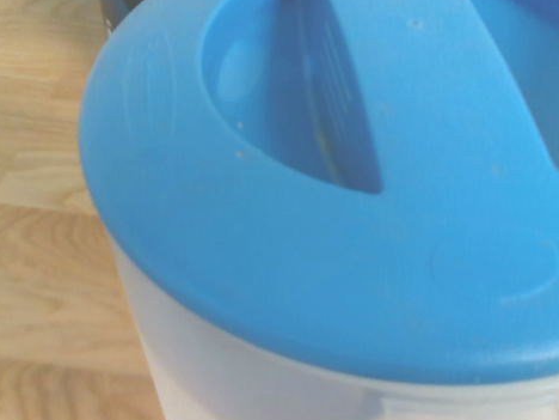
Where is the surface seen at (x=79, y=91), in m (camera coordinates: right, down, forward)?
(-0.138, -0.082, 0.494)

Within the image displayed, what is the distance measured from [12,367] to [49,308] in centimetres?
3.7

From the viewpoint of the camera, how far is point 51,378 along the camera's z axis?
1.160ft

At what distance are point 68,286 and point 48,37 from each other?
0.748 feet

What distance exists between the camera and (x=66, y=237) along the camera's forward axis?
411mm

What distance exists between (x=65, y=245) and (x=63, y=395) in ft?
0.305

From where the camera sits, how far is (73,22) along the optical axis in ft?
1.786

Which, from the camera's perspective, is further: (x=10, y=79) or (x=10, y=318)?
(x=10, y=79)

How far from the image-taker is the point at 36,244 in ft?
1.336

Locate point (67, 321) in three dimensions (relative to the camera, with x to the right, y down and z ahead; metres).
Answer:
(-0.111, 0.058, 0.375)

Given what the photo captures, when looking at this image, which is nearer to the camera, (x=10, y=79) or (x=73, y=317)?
(x=73, y=317)

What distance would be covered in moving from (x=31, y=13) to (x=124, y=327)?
29.5cm

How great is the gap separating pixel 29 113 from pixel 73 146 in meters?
0.046

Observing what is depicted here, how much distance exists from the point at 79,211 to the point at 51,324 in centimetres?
7.8

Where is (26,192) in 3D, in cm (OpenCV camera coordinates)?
(-15.3, -1.1, 43.3)

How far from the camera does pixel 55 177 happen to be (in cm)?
44.1

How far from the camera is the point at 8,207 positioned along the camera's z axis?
0.424m

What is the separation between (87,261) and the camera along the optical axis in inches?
15.77

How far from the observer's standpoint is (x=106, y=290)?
389mm

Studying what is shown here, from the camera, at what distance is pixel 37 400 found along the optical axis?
34.6 cm
